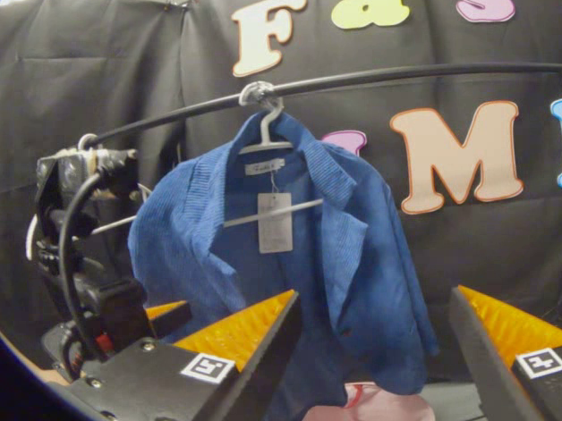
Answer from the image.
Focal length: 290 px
Query: In terms of distance to the camera, which is greater: point (459,14) or point (349,220)?
(A) point (349,220)
(B) point (459,14)
Result: B
Query: What distance separates point (251,119) from point (349,220)?
(A) 89 mm
(B) 388 mm
(C) 186 mm
Result: C
Query: what is distance between point (225,116) and point (459,14)
(A) 1513 mm
(B) 812 mm
Result: B
Query: Tell me which of point (225,116) and point (390,332) sits nearer to the lens.
(A) point (225,116)
(B) point (390,332)
Result: B
Query: Along the viewing direction, how far away is point (548,287)?
(A) 561 mm
(B) 889 mm
(C) 1408 mm
Result: A
Query: How far is point (251,119) from where the picture was taken?
(A) 338 mm
(B) 182 mm
(C) 1160 mm
(D) 626 mm
Result: A
